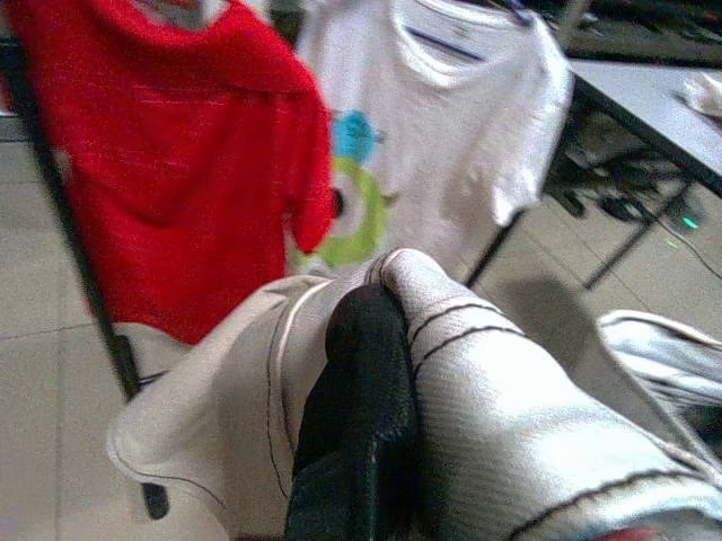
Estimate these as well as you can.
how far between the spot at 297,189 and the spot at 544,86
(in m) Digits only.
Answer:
0.352
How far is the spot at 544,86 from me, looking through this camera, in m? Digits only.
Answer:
0.588
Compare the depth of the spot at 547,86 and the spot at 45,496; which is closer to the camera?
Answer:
spot at 547,86
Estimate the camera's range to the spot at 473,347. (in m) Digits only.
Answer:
0.066
